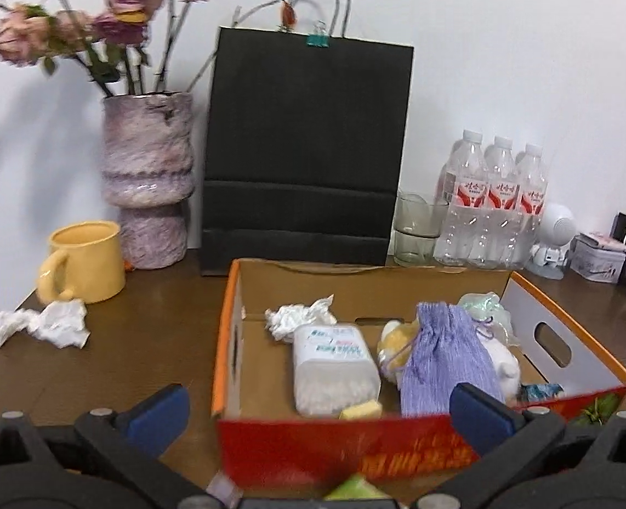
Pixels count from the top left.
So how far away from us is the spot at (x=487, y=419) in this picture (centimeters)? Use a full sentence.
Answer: In this image, the depth of the spot at (x=487, y=419) is roughly 10.4 cm.
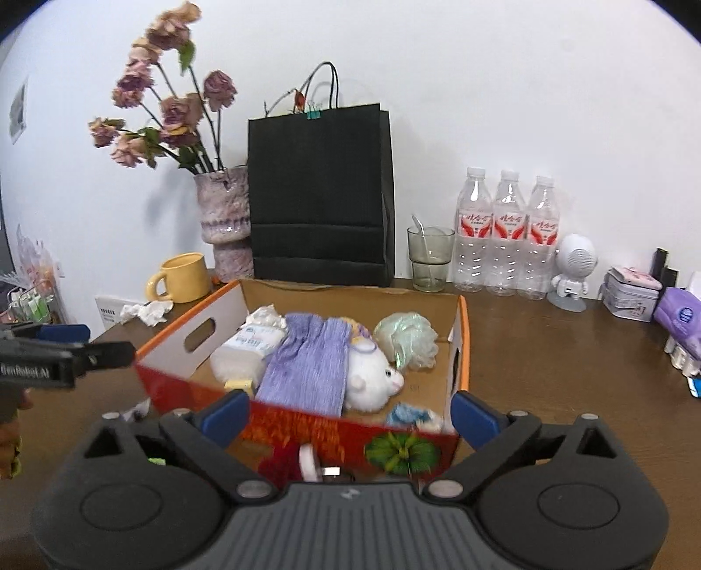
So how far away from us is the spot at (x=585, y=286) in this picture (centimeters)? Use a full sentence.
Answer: In this image, the depth of the spot at (x=585, y=286) is roughly 49.3 cm.
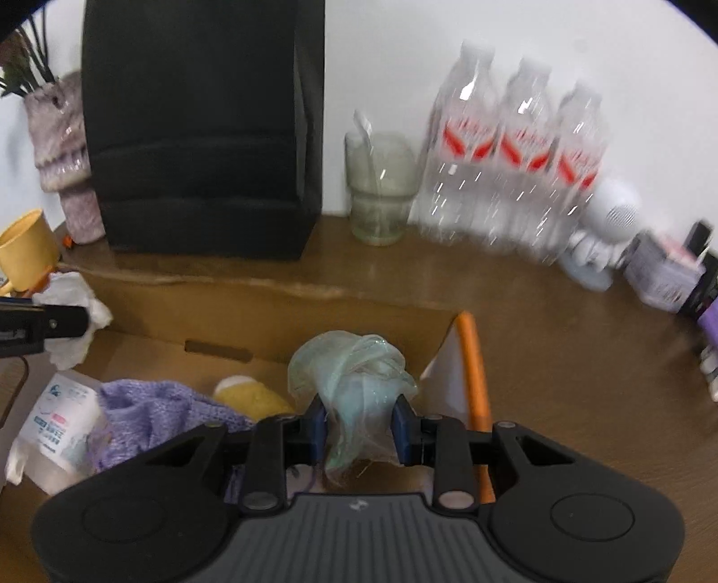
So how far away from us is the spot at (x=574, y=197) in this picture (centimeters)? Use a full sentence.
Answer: In this image, the depth of the spot at (x=574, y=197) is roughly 29.4 cm.
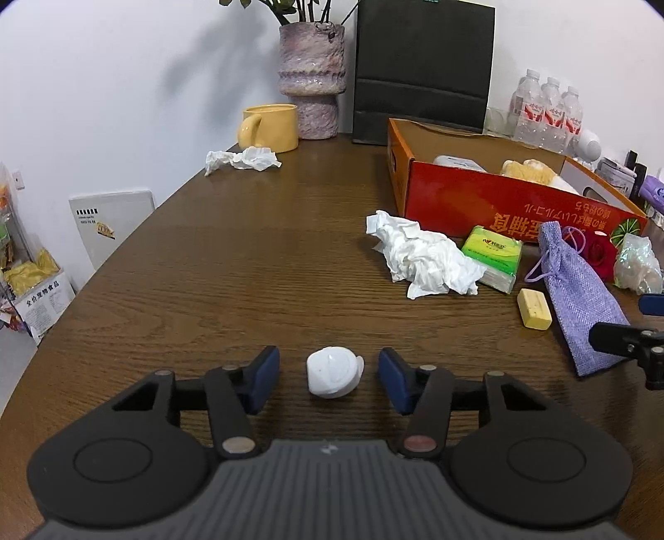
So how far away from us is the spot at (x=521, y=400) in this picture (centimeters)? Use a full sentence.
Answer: In this image, the depth of the spot at (x=521, y=400) is roughly 7.7 cm.
